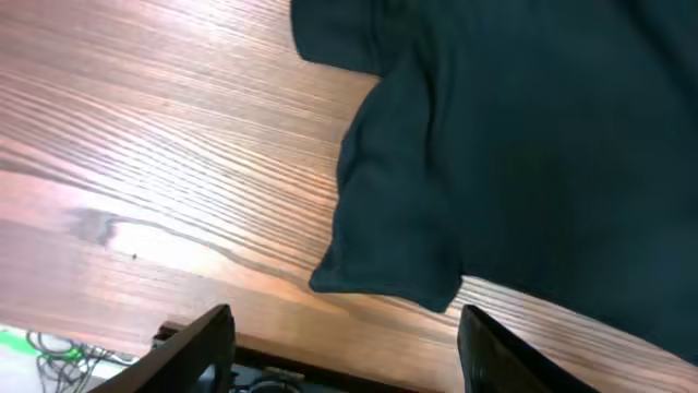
Input: camera to the surface at x=230, y=241 longer than camera to the surface at x=399, y=253? Answer yes or no.
Output: Yes.
Input: Give me the range from the camera to the surface at x=26, y=44.
Output: 0.284 m.
Input: In this picture, how far from the camera is the surface at x=231, y=265?
Output: 0.356 m.
Input: 0.2 m: is the surface at x=171, y=263 farther than that from the camera? Answer yes or no.
Output: Yes.
Input: depth of the surface at x=263, y=230
Output: 0.346 m.
Input: What's the camera depth reading for the surface at x=641, y=364?
Output: 0.363 m.
